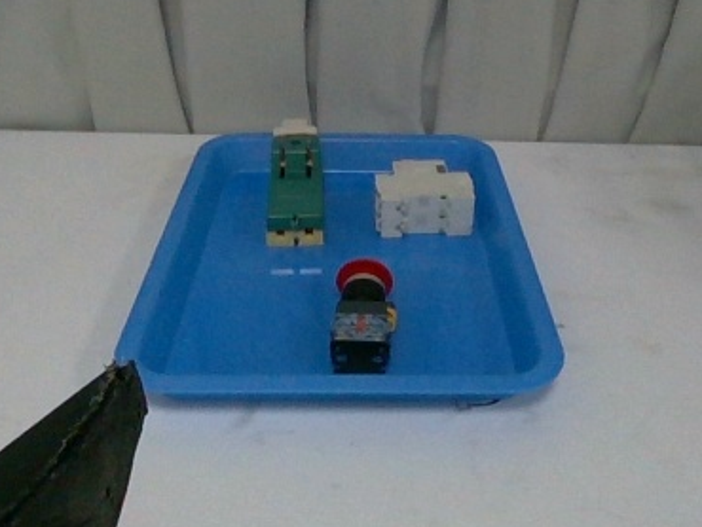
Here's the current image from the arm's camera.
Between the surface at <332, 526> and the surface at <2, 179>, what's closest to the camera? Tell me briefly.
Closer: the surface at <332, 526>
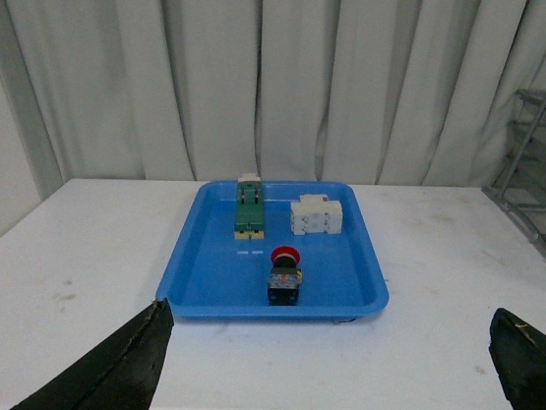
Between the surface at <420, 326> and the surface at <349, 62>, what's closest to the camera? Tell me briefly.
Closer: the surface at <420, 326>
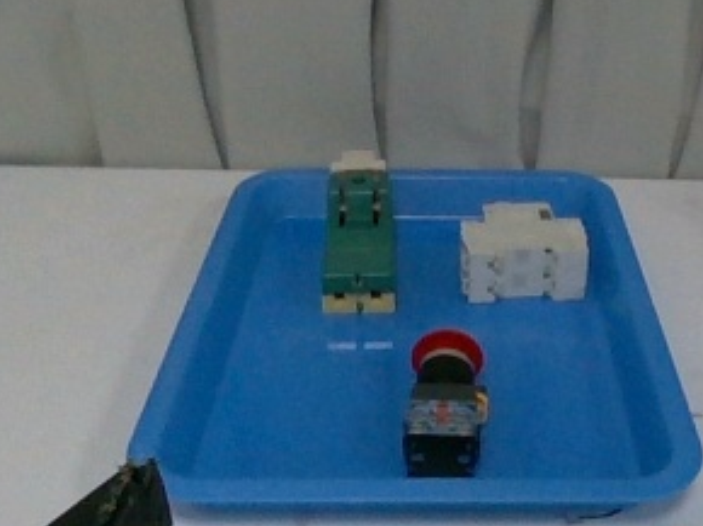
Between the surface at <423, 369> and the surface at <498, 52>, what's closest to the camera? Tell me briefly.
Closer: the surface at <423, 369>
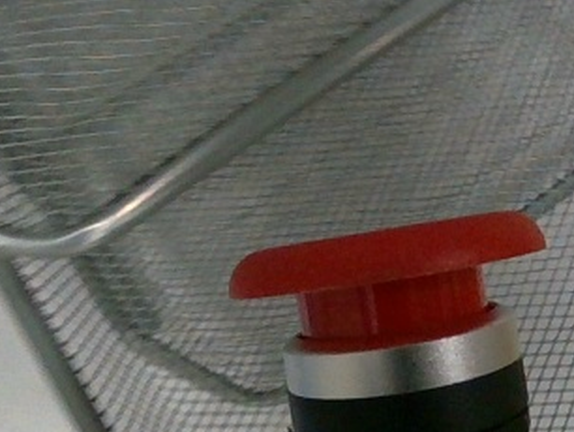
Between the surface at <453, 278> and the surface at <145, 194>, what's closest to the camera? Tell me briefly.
Closer: the surface at <453, 278>
